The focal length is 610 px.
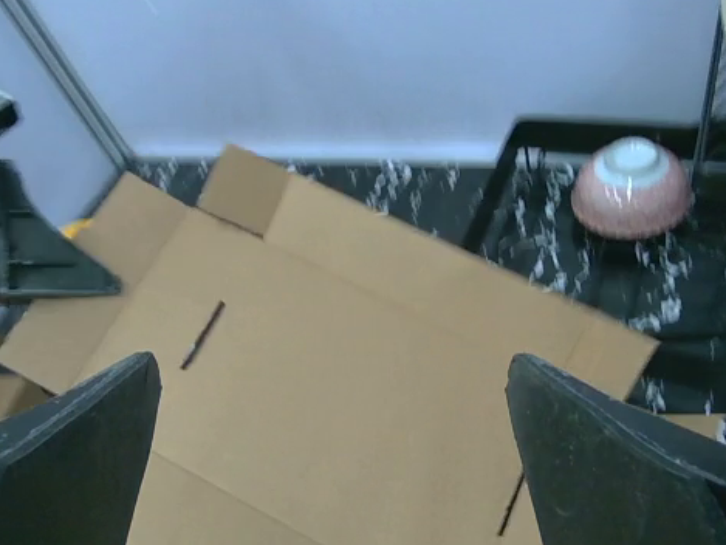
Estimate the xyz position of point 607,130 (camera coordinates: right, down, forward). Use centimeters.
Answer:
(26.8, -15.5, 67.8)

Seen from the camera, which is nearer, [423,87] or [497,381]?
[497,381]

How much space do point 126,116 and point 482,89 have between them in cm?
60.3

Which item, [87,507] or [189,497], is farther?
[189,497]

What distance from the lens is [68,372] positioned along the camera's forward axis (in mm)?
430

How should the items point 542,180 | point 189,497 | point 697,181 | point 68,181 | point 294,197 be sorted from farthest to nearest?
point 68,181, point 542,180, point 294,197, point 189,497, point 697,181

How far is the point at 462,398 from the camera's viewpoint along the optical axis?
44.3 cm

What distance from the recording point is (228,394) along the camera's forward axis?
43.7cm

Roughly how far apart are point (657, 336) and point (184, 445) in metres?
0.43

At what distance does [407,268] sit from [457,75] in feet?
1.21

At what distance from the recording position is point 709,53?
2.054 ft

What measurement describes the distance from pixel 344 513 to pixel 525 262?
1.200ft

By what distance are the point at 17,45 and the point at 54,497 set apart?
3.240 feet

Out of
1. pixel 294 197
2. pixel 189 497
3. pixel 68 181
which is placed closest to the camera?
pixel 189 497

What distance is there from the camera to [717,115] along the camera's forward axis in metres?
0.66

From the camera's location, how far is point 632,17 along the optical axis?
621 millimetres

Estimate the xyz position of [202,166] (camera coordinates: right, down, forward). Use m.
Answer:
(-0.257, -0.169, 0.962)

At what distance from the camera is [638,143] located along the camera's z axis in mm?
622

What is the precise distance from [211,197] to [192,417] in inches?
6.64

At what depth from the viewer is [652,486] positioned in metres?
0.08

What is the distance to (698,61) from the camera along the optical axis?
636mm

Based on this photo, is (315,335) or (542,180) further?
(542,180)

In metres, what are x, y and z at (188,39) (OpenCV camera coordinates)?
(-0.241, -0.321, 0.829)
